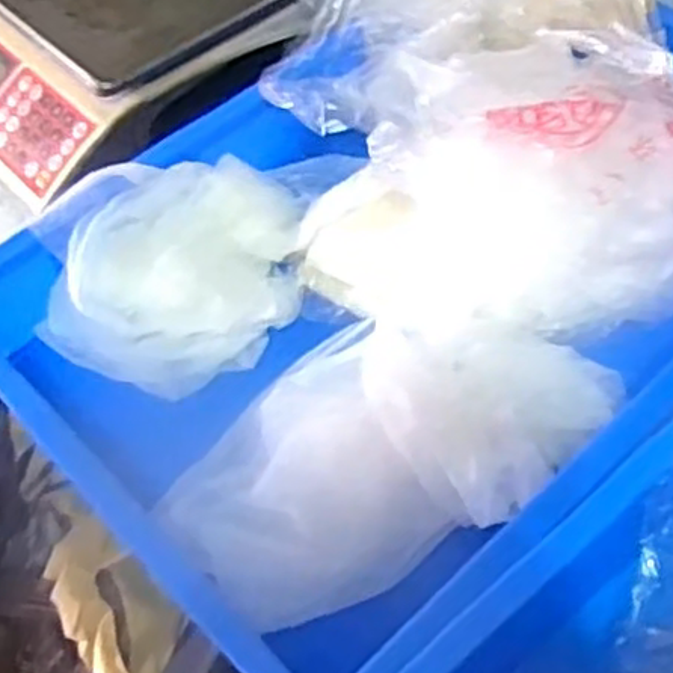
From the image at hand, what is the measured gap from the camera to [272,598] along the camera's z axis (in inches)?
22.78

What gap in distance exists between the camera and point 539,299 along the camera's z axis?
2.231 ft

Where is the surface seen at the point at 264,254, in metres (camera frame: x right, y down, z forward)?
(-0.055, -0.064, 0.736)

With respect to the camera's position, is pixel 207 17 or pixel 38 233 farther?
pixel 207 17

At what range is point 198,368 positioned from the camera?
2.274 ft

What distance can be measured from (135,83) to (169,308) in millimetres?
209

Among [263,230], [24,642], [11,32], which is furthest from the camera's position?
[24,642]

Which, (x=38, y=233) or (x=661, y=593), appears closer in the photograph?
(x=661, y=593)

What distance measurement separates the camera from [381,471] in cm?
56.0

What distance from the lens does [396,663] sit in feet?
1.610

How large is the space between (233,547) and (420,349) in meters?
0.172

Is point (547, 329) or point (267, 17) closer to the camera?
point (547, 329)

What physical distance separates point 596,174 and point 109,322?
34.8cm

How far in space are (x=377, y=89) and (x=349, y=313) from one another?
165 millimetres

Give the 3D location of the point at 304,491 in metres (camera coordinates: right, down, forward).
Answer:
(-0.019, 0.091, 0.565)

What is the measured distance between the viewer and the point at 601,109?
1.984ft

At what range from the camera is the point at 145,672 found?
2.642 ft

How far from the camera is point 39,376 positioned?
2.143 ft

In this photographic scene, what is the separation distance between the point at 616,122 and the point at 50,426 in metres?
0.407

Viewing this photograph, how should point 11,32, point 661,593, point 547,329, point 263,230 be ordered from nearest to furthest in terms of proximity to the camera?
point 661,593
point 547,329
point 263,230
point 11,32

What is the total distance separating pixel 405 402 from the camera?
0.559 meters

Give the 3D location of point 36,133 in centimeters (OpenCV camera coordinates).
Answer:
(-24.8, -16.9, 80.2)

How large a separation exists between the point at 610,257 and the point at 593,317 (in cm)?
5.2
